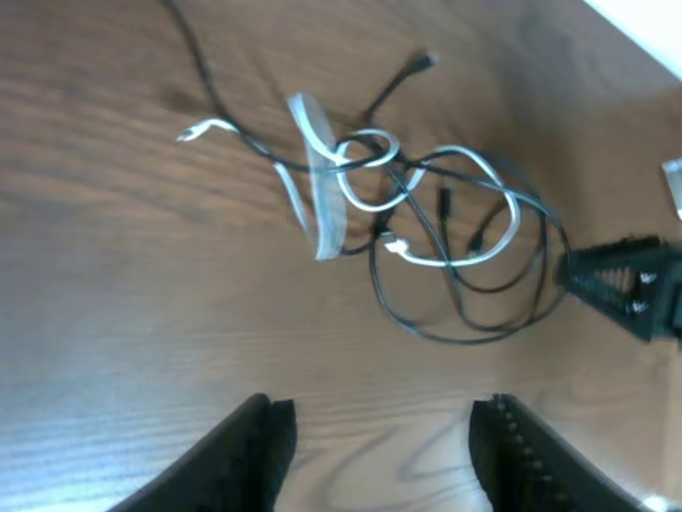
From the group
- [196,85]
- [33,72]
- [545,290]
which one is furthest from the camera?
[545,290]

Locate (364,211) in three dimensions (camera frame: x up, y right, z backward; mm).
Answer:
(39, 21, -408)

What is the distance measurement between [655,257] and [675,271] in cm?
1.5

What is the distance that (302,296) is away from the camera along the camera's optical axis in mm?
376

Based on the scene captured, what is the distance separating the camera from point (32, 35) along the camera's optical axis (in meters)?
0.271

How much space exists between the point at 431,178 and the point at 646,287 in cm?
21.7

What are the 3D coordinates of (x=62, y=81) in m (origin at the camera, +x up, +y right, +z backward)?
(0.099, -0.157, -0.280)

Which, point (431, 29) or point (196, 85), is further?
point (431, 29)

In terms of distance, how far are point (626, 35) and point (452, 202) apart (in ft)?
1.635

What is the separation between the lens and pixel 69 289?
0.286m

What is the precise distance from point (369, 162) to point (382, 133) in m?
0.032

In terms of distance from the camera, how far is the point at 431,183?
17.93 inches

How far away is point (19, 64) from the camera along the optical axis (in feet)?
0.881

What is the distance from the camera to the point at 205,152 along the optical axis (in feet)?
1.075

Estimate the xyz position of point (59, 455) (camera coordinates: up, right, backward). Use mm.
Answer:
(-116, -163, -286)

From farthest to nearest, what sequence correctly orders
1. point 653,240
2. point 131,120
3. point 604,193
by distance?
point 604,193, point 653,240, point 131,120

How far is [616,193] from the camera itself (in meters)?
0.692

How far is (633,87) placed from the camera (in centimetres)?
71.6

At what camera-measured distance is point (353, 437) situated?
41.2 centimetres

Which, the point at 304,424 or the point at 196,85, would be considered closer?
the point at 196,85

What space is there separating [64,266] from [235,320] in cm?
11.2

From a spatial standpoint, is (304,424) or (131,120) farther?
(304,424)

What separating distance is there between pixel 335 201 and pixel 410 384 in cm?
19.3
